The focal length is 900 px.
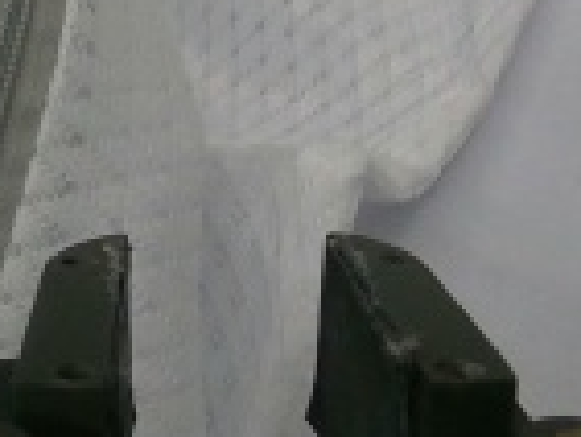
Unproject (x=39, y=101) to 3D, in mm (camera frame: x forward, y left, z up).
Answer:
(133, 38, 18)

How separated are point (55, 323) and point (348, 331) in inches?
1.18

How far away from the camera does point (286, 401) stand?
0.12 m

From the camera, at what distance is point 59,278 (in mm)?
92

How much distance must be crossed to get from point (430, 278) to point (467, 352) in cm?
1.6

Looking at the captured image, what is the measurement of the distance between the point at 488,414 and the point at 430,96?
12.2cm

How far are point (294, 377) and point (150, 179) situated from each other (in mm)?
38

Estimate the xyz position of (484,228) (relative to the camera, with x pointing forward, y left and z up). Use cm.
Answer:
(17.3, -3.5, -0.2)

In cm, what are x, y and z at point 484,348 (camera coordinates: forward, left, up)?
(8.0, -1.6, -1.1)

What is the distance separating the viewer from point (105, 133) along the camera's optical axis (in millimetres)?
134

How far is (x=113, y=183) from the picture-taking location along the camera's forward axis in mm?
134

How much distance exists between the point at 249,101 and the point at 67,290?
11.2cm

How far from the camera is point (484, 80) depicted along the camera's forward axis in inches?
7.47

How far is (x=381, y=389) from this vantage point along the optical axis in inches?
3.22

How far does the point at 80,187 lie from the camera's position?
130mm

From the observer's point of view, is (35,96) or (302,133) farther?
(302,133)

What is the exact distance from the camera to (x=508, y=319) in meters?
0.16

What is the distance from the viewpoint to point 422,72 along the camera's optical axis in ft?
0.63
